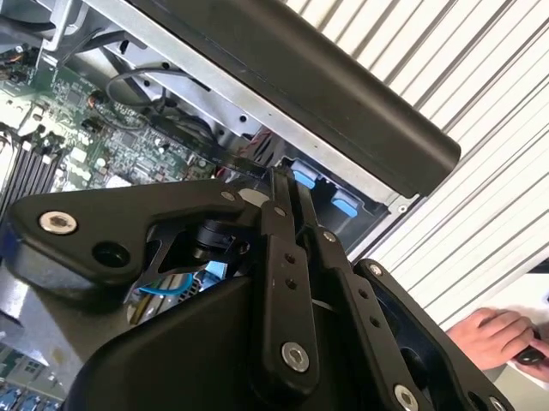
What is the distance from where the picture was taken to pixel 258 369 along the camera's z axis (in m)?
0.06

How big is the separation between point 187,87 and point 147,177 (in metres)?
0.15

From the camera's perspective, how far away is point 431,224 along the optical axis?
0.38 m

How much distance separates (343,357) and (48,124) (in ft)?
1.20

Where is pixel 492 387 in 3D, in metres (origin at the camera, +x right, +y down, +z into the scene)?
(0.055, 0.046, 0.085)

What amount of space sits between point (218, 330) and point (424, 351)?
60mm

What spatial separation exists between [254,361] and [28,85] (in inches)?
14.52

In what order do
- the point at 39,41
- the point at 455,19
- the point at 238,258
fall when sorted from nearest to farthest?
the point at 238,258, the point at 39,41, the point at 455,19

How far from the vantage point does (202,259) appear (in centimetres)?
10.8

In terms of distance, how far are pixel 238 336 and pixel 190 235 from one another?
0.04m

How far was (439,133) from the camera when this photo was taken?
17.6 cm

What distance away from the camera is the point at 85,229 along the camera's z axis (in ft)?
0.23

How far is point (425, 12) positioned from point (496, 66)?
8.1 centimetres

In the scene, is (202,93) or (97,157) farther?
(97,157)

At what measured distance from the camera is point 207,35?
0.499 feet

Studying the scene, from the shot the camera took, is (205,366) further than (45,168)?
No

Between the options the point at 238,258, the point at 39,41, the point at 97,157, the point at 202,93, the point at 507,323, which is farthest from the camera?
the point at 507,323

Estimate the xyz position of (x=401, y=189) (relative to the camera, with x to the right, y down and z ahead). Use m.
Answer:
(0.070, -0.008, 0.184)

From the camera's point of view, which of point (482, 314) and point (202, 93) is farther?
point (482, 314)

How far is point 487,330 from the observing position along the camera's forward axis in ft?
1.83

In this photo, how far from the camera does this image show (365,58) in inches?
11.63

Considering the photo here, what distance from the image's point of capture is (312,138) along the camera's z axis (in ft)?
0.57

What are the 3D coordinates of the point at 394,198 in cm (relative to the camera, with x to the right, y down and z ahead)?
(6.7, -0.3, 18.8)
